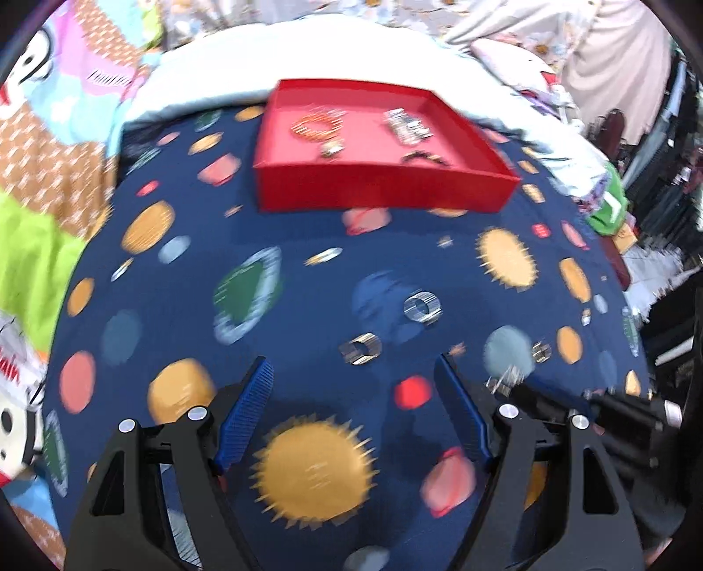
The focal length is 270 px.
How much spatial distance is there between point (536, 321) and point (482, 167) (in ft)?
0.609

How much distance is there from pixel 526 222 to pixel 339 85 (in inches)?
12.19

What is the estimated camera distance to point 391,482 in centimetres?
12.5

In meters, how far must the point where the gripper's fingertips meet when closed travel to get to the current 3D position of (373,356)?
0.038

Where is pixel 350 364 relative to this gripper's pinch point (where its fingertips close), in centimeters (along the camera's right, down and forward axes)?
(-0.1, 1.3, 3.0)

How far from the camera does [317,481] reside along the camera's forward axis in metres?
0.122

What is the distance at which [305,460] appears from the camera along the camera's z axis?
0.418 feet

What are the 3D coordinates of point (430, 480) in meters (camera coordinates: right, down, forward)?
(0.048, 0.118, 0.127)

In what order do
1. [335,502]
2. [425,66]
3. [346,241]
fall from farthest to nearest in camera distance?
1. [425,66]
2. [346,241]
3. [335,502]

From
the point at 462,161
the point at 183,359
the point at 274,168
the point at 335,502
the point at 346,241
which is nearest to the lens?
the point at 335,502

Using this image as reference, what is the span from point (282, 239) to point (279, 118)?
215mm

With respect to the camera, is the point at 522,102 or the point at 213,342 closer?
the point at 213,342

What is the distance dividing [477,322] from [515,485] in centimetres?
15.5

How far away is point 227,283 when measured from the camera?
0.176m

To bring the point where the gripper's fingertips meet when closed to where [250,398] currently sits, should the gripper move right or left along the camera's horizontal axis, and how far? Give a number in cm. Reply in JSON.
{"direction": "left", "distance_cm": 3.7}

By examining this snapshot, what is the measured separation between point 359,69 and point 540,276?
454 mm

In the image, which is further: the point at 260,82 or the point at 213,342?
the point at 260,82

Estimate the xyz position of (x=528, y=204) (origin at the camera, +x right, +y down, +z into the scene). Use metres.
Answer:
(0.225, -0.103, 0.280)

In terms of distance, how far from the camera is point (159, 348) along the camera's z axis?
0.474 ft

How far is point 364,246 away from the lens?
207mm

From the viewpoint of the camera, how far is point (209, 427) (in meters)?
0.067

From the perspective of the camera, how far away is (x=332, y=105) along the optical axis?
0.334 metres

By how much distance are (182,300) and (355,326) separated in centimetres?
12.3

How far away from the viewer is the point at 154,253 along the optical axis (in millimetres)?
180

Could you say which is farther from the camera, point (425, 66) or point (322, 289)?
point (425, 66)

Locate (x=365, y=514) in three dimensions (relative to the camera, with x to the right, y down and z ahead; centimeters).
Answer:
(0.8, 13.1, 11.3)

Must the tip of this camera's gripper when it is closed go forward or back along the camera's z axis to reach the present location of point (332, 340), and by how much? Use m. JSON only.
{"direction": "forward", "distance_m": 0.036}
